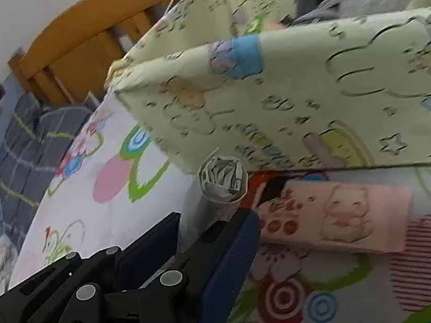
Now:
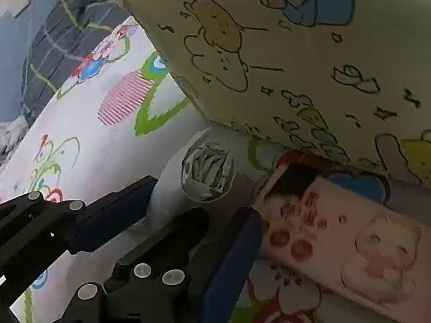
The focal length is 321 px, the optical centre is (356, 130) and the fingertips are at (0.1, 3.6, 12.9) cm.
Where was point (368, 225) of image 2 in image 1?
[330, 196]
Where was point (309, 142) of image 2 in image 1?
[263, 159]
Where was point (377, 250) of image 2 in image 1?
[340, 209]
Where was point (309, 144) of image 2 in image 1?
[264, 162]
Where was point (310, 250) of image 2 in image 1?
[296, 225]
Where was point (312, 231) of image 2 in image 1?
[294, 212]
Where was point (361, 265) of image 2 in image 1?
[333, 222]
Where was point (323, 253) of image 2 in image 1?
[305, 224]
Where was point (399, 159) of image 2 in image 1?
[323, 149]
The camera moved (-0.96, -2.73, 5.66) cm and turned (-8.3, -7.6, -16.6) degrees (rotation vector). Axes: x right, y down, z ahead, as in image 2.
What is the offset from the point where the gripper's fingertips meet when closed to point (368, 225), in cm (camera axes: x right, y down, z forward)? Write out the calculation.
In image 1: (330, 196)
Lens distortion: small
Corrected for the turn = (330, 196) rotated by (8.3, 7.6, 16.6) degrees = (361, 145)
Shift in y = 145 − 225 = -80 px
Pixels from centre = 145 − 130 = 15 px
Depth = (focal length × move down − pixels from centre × move ahead) / shift = (321 × (-2.73) − 15 × 5.66) / (-80) = (-876.33 − 84.9) / (-80) = -961.23 / (-80) = 12.0 cm
Right of the camera ≈ 0.5 cm
Down from the camera ≈ 3.7 cm
From the fingertips = (right, down, depth) − fingertips = (0.5, 3.7, 12.0) − (0.1, 3.6, 12.9) = (0.4, 0.1, -0.9) cm
If I closed now, would that point be between the fingertips? yes
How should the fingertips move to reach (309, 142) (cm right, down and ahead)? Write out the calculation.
In image 1: (263, 159)
Lens distortion: small
Corrected for the turn = (263, 159) rotated by (8.3, 7.6, 16.6) degrees = (309, 92)
Shift in y = 92 − 142 = -50 px
Pixels from centre = 92 − 130 = -38 px
Depth = (focal length × move down − pixels from centre × move ahead) / shift = (321 × (-2.73) − (-38) × 5.66) / (-50) = (-876.33 − (-215.08)) / (-50) = -661.25 / (-50) = 13.2 cm
Right of the camera = (x − centre x) × depth / focal length = (309 − 356) × 13.2 / 321 = -1.9 cm
Down from the camera = (y − centre y) × depth / focal length = (142 − 130) × 13.2 / 321 = 0.5 cm
From the fingertips = (right, down, depth) − fingertips = (-1.9, 0.5, 13.2) − (0.1, 3.6, 12.9) = (-2.0, -3.1, 0.3) cm
If I closed now, would that point be between the fingertips? no
